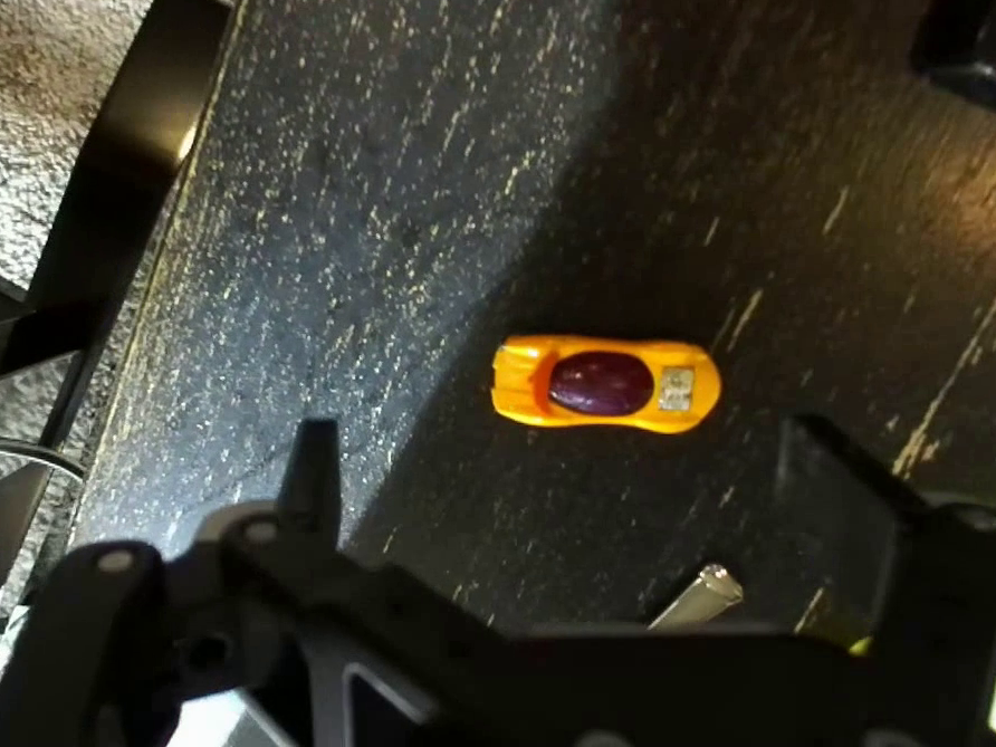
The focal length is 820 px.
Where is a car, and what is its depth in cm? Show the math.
Location: (605, 384)
Opposite edges: (493, 377), (721, 389)
Size in the image = sqrt((721 - 493)^2 + (389 - 377)^2) = 228 px
Real size ≈ 7.4 cm
Distance from the camera = focal length * real size / size in the image = 820 * 7.4 / 228 = 26.6 cm
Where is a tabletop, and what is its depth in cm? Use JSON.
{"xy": [358, 165], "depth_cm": 28.0}
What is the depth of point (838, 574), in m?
0.138
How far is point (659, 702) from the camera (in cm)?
8.6
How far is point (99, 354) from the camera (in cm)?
63.0
